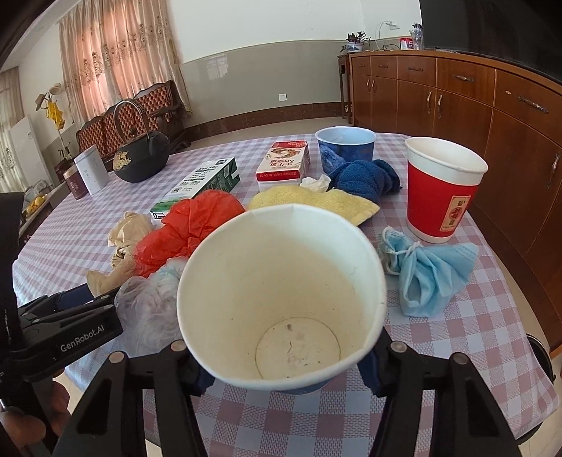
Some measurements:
[request] What's the spatial distance between the point at (x=194, y=137) and the point at (x=304, y=126), in cm?
[reply] 132.5
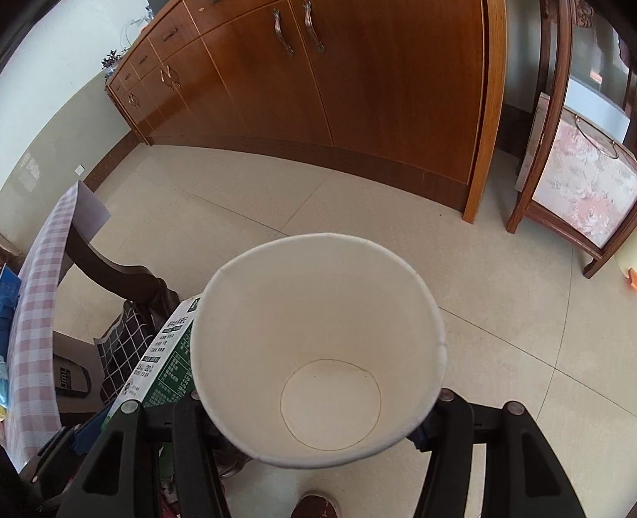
[request] What's the spatial distance between the point at (x=534, y=226) and the point at (x=401, y=151), in cm?
[reply] 43.0
